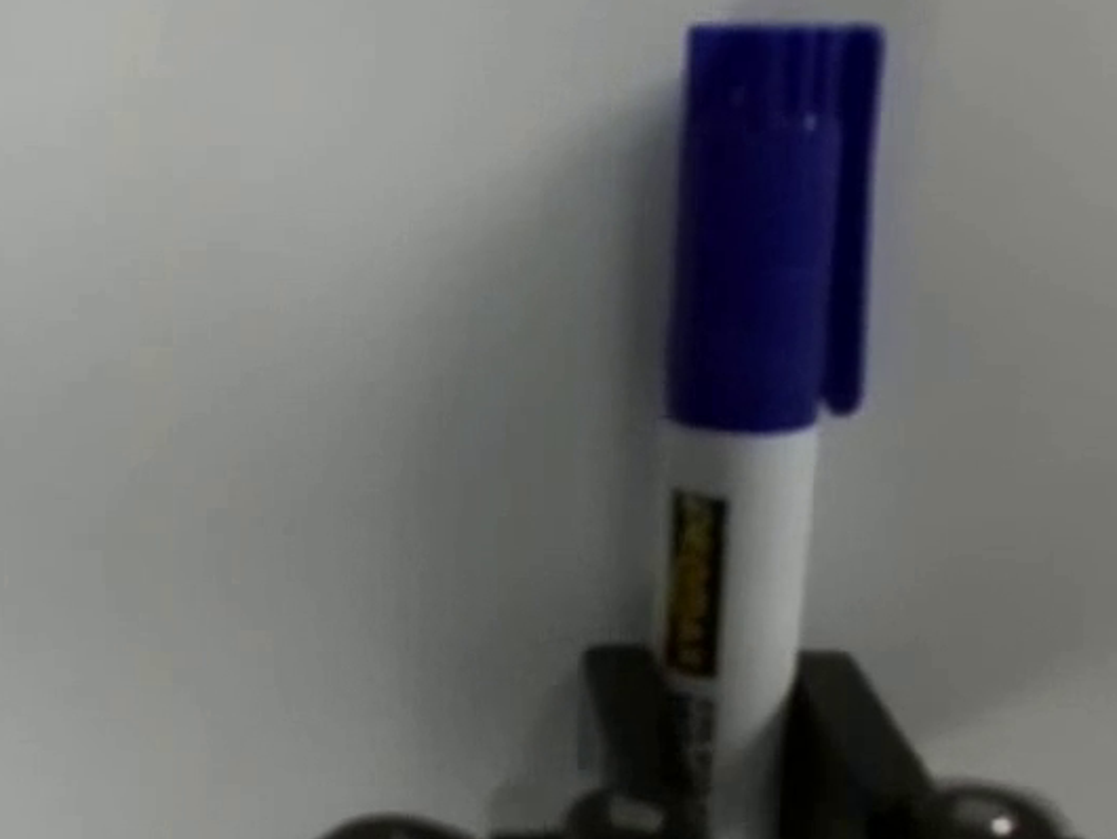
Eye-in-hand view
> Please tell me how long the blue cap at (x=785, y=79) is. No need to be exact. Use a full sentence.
The estimate for the length of the blue cap at (x=785, y=79) is 36 mm.
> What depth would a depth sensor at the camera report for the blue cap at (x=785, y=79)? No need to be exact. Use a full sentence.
In this image, the depth of the blue cap at (x=785, y=79) is roughly 136 mm.
